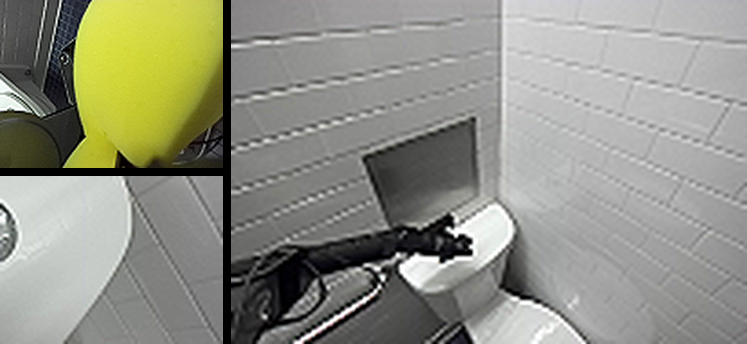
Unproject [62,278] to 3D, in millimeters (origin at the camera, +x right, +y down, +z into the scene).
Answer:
(-41, 16, 228)

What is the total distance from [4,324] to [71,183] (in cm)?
15.4

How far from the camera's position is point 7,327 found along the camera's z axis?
0.182m

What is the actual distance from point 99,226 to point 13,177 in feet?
0.321

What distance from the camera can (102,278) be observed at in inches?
10.35

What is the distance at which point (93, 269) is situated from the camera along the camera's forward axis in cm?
25.8

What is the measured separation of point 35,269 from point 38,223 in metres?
0.042

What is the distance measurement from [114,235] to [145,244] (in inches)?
5.61

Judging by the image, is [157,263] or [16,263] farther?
[157,263]

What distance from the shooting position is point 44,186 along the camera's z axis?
0.801ft

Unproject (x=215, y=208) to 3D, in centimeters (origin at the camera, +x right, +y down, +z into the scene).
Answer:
(12.4, -6.3, 36.1)

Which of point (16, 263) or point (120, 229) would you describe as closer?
point (16, 263)

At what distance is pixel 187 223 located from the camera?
0.385m

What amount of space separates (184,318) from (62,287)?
28.9 cm

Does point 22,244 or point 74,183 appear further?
point 74,183

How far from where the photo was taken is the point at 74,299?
0.231 meters

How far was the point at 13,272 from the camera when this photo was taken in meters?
0.197

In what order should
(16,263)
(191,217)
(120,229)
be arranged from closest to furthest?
(16,263) → (120,229) → (191,217)

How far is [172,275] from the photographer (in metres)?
0.433

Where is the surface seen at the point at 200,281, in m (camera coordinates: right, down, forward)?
(0.124, 0.031, 0.417)

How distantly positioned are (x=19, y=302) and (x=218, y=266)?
289mm

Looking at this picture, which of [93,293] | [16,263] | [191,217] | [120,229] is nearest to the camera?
[16,263]

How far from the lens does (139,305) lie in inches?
19.49
